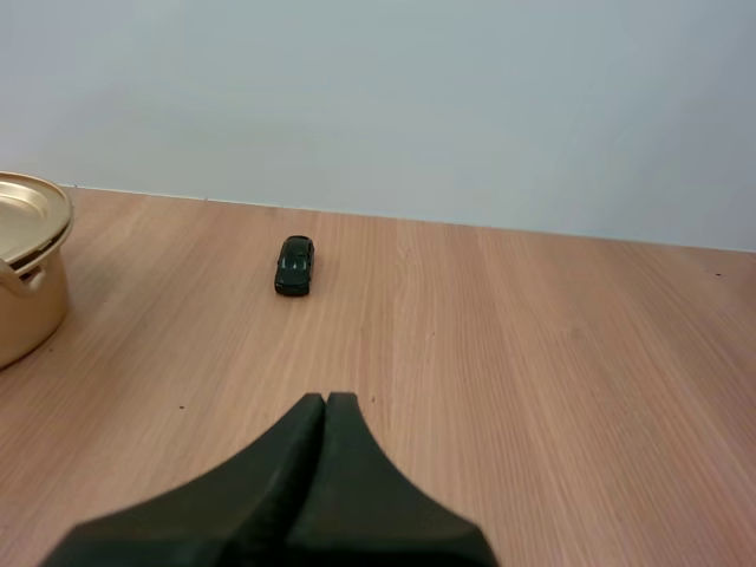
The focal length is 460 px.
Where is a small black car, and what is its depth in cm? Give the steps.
Pixel: (298, 251)
Opposite edges: (278, 263), (312, 268)
Span in the image = √((312 - 278)² + (268 - 263)²) = 34 px
True span ≈ 2.8 cm
Depth = focal length × true span / span in the image = 460 × 2.8 / 34 = 37.9 cm
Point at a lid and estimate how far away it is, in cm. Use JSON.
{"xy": [36, 207], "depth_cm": 30.6}
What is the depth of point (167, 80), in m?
0.413
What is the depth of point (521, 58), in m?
0.394
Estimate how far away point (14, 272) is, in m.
0.242
